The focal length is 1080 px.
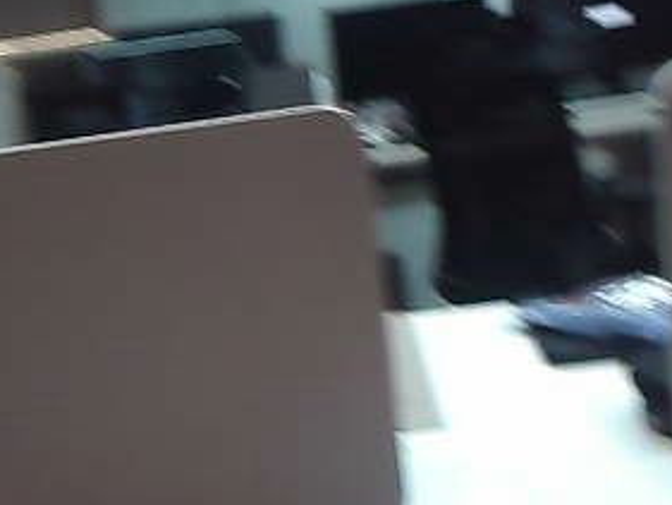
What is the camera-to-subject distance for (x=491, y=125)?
3.076 meters

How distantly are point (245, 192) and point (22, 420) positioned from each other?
0.231 m

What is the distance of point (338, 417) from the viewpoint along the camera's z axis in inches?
30.72

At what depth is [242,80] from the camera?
4.121 metres

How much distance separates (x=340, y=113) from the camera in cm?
73.3

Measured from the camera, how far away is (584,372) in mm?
1187

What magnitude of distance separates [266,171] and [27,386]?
23.2cm

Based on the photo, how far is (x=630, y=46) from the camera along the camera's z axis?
4013 millimetres

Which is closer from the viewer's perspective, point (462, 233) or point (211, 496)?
point (211, 496)

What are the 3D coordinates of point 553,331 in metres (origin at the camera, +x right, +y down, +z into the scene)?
(0.256, 0.092, 1.311)

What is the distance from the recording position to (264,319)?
76.4 cm

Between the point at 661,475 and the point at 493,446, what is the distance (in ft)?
0.509

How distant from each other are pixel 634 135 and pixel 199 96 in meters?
1.592

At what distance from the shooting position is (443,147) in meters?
3.116

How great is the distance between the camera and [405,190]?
3794mm

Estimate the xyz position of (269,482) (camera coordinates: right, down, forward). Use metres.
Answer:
(-0.048, 0.164, 0.791)

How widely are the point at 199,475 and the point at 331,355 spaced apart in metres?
0.130

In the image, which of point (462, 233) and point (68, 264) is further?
point (462, 233)

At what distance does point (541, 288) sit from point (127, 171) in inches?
99.08

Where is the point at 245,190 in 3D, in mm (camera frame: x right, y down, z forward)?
(-62, -43, 743)
